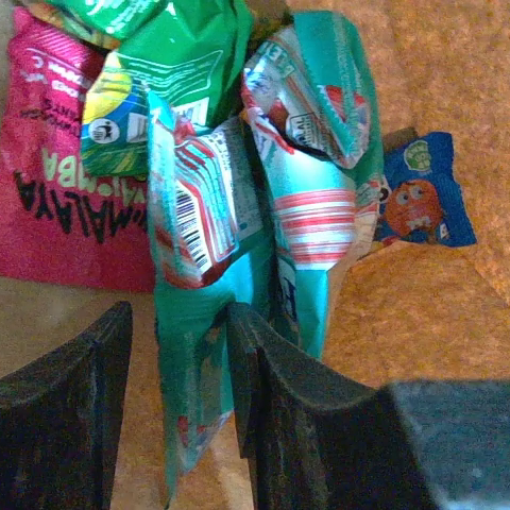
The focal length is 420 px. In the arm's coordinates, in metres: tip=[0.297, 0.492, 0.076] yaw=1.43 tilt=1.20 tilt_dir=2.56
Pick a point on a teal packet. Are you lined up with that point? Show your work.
Teal packet: at (202, 276)
Spot straight below the gripper: (179, 308)
Gap right in the image ~ -0.001 m
Gap up in the image ~ 0.010 m
Image right, in the arm's axes = (cos(yaw), sin(yaw)) = (cos(1.43), sin(1.43)) = (0.140, 0.990)
Image up, in the arm's axes = (-sin(yaw), cos(yaw)) = (-0.990, 0.140)
Move = gap right * image right + gap up * image up = -0.001 * (0.140, 0.990) + 0.010 * (-0.990, 0.140) = (-0.010, 0.000) m
New position = tip + move = (0.297, 0.492) + (-0.010, 0.000) = (0.287, 0.492) m
Distance to move = sqrt((-0.010)**2 + 0.000**2) = 0.010 m
Lined up (within 0.02 m)? 0.010 < 0.02, so yes
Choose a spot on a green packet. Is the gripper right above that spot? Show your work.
Green packet: at (166, 64)
Spot straight below the gripper: (179, 308)
Gap right in the image ~ -0.009 m
Gap up in the image ~ 0.088 m
Image right, in the arm's axes = (cos(yaw), sin(yaw)) = (cos(1.43), sin(1.43)) = (0.140, 0.990)
Image up, in the arm's axes = (-sin(yaw), cos(yaw)) = (-0.990, 0.140)
Move = gap right * image right + gap up * image up = -0.009 * (0.140, 0.990) + 0.088 * (-0.990, 0.140) = (-0.088, 0.003) m
New position = tip + move = (0.297, 0.492) + (-0.088, 0.003) = (0.209, 0.495) m
Distance to move = sqrt((-0.088)**2 + 0.003**2) = 0.088 m
Lined up (within 0.02 m)? 0.088 >= 0.02, so no
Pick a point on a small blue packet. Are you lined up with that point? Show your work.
Small blue packet: at (420, 196)
Spot straight below the gripper: (179, 308)
Gap right in the image ~ 0.126 m
Gap up in the image ~ 0.057 m
Image right, in the arm's axes = (cos(yaw), sin(yaw)) = (cos(1.43), sin(1.43)) = (0.140, 0.990)
Image up, in the arm's axes = (-sin(yaw), cos(yaw)) = (-0.990, 0.140)
Move = gap right * image right + gap up * image up = 0.126 * (0.140, 0.990) + 0.057 * (-0.990, 0.140) = (-0.039, 0.133) m
New position = tip + move = (0.297, 0.492) + (-0.039, 0.133) = (0.258, 0.625) m
Distance to move = sqrt((-0.039)**2 + 0.133**2) = 0.139 m
Lined up (within 0.02 m)? 0.139 >= 0.02, so no
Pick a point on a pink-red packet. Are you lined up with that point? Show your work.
Pink-red packet: at (53, 213)
Spot straight below the gripper: (179, 308)
Gap right in the image ~ -0.025 m
Gap up in the image ~ 0.037 m
Image right, in the arm's axes = (cos(yaw), sin(yaw)) = (cos(1.43), sin(1.43)) = (0.140, 0.990)
Image up, in the arm's axes = (-sin(yaw), cos(yaw)) = (-0.990, 0.140)
Move = gap right * image right + gap up * image up = -0.025 * (0.140, 0.990) + 0.037 * (-0.990, 0.140) = (-0.040, -0.020) m
New position = tip + move = (0.297, 0.492) + (-0.040, -0.020) = (0.257, 0.472) m
Distance to move = sqrt((-0.040)**2 + (-0.020)**2) = 0.045 m
Lined up (within 0.02 m)? 0.045 >= 0.02, so no
